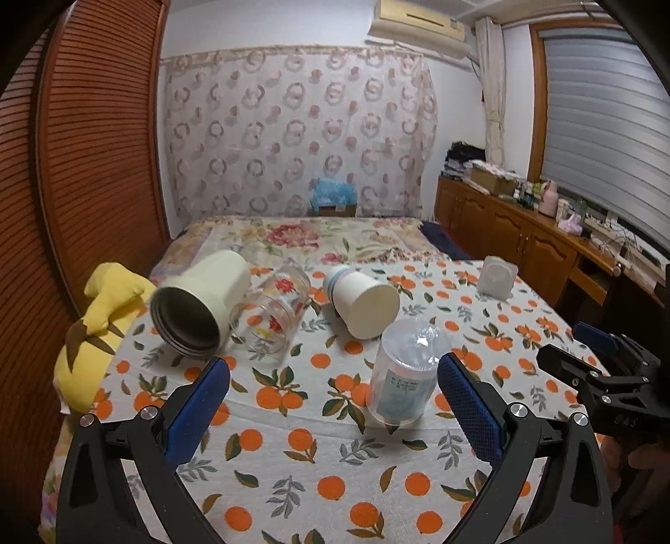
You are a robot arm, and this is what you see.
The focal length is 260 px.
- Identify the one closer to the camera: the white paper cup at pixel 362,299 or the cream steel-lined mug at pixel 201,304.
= cream steel-lined mug
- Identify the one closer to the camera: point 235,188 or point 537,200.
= point 537,200
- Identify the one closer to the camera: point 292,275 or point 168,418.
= point 168,418
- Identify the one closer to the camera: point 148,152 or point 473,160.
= point 148,152
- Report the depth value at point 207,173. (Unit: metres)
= 1.849
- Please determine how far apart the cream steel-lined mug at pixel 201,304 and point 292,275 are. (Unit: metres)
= 0.122
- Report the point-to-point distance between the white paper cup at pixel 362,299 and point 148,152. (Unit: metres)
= 1.269
